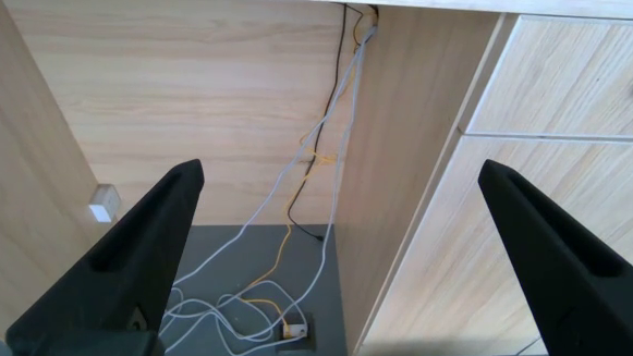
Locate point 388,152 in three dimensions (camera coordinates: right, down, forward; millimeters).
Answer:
(128, -42, 665)

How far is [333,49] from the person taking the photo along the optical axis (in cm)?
84.3

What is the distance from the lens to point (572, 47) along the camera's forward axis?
1.135 feet

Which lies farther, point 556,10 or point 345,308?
point 345,308

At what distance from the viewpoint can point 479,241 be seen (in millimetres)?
567

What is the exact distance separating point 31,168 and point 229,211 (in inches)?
21.13

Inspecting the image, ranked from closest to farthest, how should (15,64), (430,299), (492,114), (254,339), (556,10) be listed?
(556,10)
(492,114)
(430,299)
(15,64)
(254,339)

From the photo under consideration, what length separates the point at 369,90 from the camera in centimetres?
79.5

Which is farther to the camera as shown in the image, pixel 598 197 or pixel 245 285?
pixel 245 285

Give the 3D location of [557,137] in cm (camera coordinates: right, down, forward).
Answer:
(27.4, -4.5, 42.4)

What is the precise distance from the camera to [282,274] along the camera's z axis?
1.144 metres

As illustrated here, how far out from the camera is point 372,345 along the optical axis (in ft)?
2.771

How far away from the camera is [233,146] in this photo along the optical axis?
102.6cm

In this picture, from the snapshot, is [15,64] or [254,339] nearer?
[15,64]

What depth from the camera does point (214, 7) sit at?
2.558 feet

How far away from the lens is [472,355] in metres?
0.920

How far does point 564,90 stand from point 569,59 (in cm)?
3.7

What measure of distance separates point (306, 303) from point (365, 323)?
0.318 meters

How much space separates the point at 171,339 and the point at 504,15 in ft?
3.535

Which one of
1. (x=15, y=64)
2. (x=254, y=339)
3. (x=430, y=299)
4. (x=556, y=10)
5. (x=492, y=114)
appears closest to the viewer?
(x=556, y=10)

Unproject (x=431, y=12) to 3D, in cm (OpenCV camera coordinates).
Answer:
(15.3, -21.8, 49.8)

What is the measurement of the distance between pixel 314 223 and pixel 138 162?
1.893 feet

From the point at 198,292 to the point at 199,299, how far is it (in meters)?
0.025
